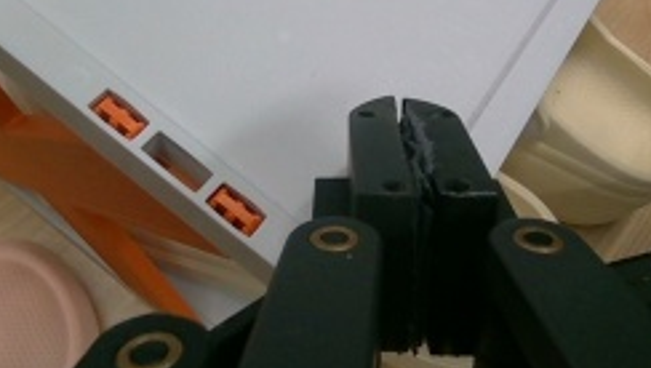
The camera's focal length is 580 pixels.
Point column 606, row 249 and point column 89, row 188: which one is nearer to the camera?
Options: point column 606, row 249 | point column 89, row 188
point column 89, row 188
Along the viewing direction, how far away is point column 68, row 140?
Options: 141 mm | 83 mm | 241 mm
141 mm
How much greater is the camera distance to point column 412, row 57 than to point column 542, row 273?
Options: 72 mm | 46 mm
72 mm
From the viewpoint of this shot, is point column 425, row 49 under 97 mm away?
Options: No | Yes
No
What's the z-distance of point column 198, row 28 from the camera?
Options: 126 mm | 59 mm | 266 mm | 562 mm
126 mm
